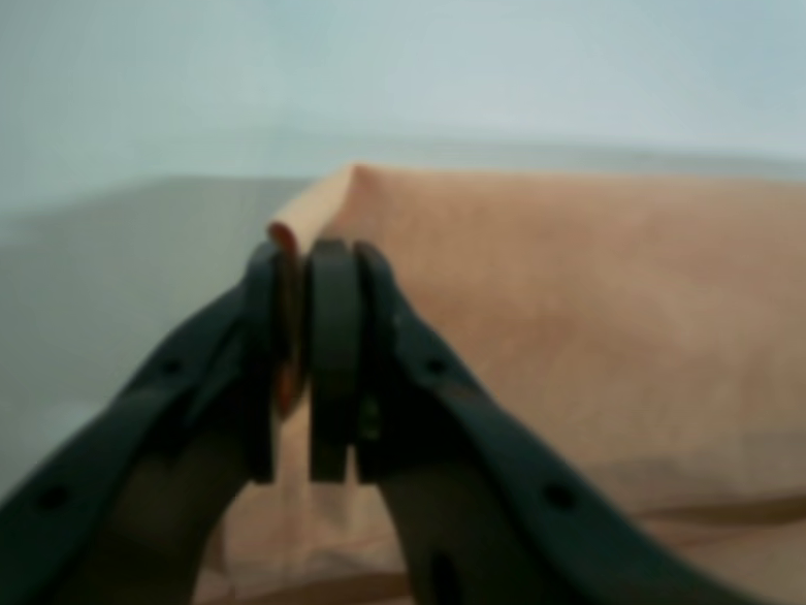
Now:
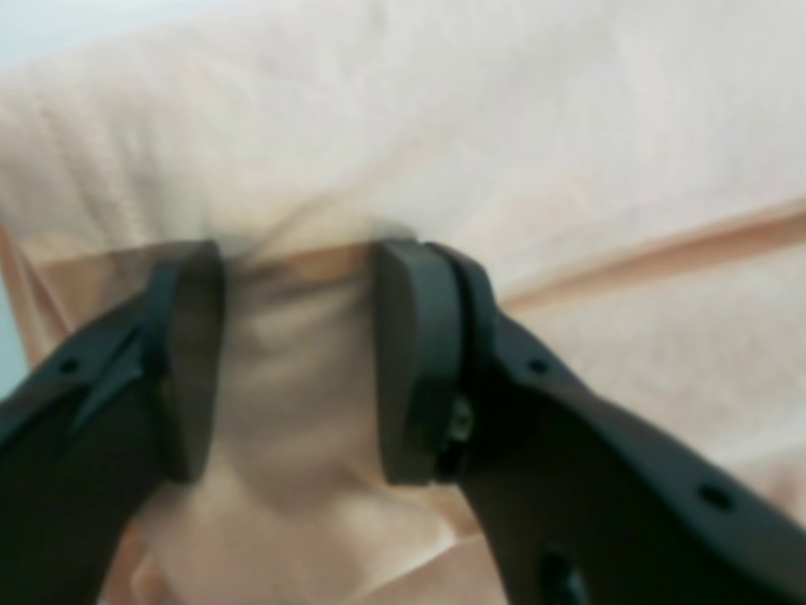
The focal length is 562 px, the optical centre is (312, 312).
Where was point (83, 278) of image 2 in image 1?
hidden
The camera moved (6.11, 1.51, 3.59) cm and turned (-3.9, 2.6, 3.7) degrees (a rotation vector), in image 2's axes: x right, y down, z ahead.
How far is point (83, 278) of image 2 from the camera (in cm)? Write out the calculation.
In image 1: hidden, so can't triangulate
Depth ≈ 10.5 cm
